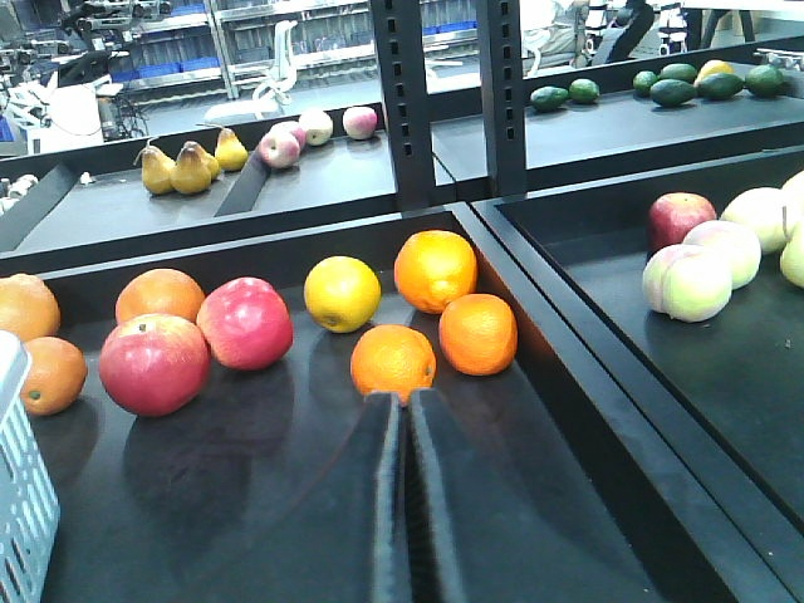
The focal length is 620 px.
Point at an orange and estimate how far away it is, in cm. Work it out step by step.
Location: (392, 363)
Endpoints: (353, 352), (435, 373)
Span in pixels = √((435 − 353)² + (373 − 352)²) = 85 px
Physical span ≈ 7.4 cm
Depth = focal length × physical span / span in pixels = 620 × 7.4 / 85 = 54.0 cm
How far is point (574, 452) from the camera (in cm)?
48.1
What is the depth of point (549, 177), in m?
0.915
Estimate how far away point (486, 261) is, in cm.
66.1
